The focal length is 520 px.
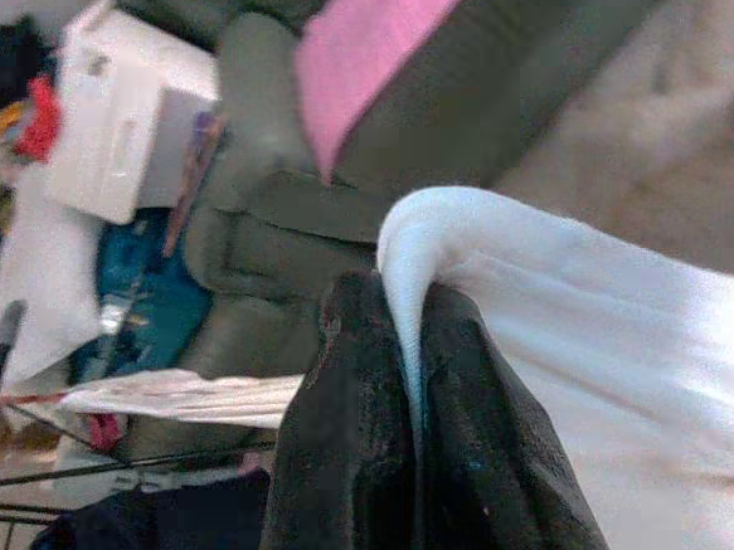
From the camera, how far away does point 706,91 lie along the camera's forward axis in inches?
32.16

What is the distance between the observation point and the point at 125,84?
972 mm

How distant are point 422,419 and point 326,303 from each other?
24 millimetres

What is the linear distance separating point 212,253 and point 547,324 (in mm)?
1037

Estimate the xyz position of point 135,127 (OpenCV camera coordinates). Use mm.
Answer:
(-477, -303, 1024)

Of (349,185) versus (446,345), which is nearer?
(446,345)

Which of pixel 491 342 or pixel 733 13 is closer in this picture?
pixel 491 342

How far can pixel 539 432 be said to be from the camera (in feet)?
0.202

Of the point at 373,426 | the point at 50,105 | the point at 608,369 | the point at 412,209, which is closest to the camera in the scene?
the point at 373,426

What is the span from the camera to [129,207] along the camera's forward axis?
43.93 inches

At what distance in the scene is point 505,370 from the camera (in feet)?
0.219

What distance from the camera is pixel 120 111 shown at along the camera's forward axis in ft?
3.280

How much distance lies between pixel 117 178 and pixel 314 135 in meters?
0.475

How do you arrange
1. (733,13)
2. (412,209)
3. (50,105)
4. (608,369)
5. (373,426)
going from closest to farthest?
(373,426) < (412,209) < (608,369) < (733,13) < (50,105)

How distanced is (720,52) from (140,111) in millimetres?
1052

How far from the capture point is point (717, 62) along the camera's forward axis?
81.5cm

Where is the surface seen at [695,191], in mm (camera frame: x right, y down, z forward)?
(529, -134, 810)

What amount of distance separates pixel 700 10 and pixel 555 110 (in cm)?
26.8

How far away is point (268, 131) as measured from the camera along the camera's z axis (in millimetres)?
926

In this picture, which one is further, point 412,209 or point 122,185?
point 122,185

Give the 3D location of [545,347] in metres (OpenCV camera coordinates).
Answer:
(0.036, 0.015, 0.102)

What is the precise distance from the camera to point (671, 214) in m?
0.824
